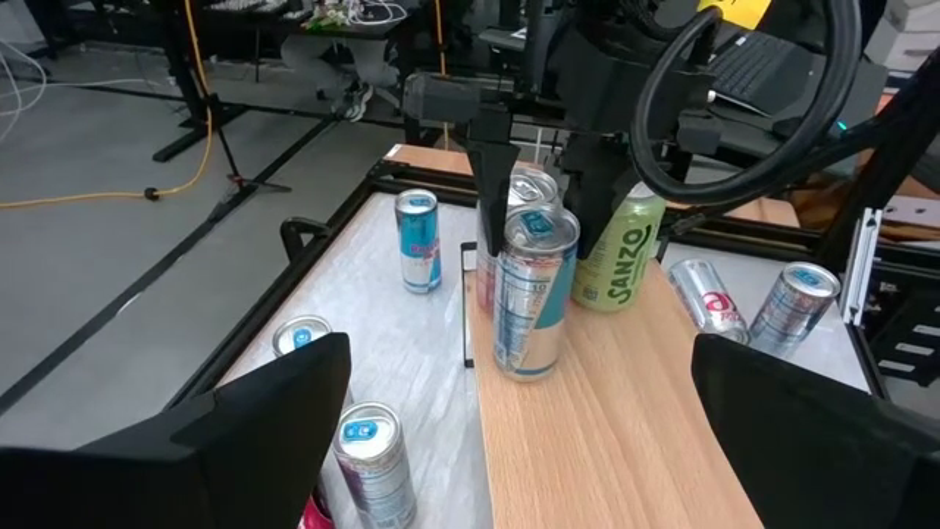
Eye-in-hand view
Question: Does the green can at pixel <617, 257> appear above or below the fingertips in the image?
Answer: above

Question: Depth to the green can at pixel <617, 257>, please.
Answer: around 14.9 inches

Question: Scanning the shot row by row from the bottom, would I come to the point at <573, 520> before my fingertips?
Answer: yes

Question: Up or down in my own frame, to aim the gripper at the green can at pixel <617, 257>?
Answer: down

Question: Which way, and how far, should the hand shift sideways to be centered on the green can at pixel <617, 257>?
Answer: right by 4.1 inches

